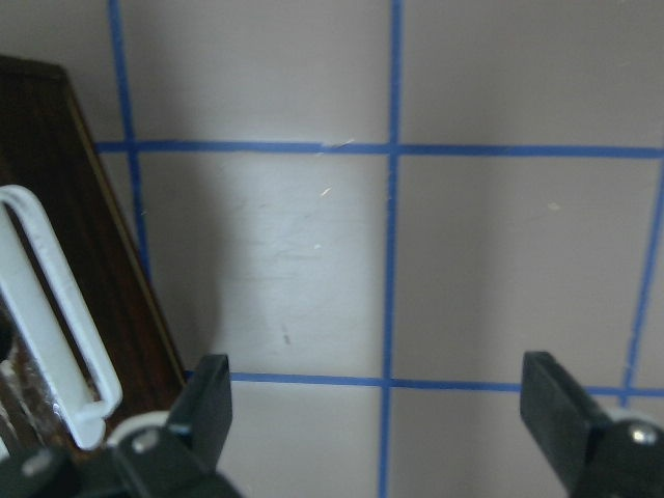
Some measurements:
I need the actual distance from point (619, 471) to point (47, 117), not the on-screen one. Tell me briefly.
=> Best guess: 0.435 metres.
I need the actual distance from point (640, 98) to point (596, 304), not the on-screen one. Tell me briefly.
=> Best guess: 0.189 metres.
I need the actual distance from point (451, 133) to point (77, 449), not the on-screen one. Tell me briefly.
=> Best guess: 0.378 metres.
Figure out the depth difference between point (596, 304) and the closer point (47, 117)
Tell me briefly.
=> 0.078 metres, approximately.
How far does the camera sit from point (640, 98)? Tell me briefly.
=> The camera is 0.407 metres from point (640, 98).
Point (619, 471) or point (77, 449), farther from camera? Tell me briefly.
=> Point (77, 449) sits farther back.
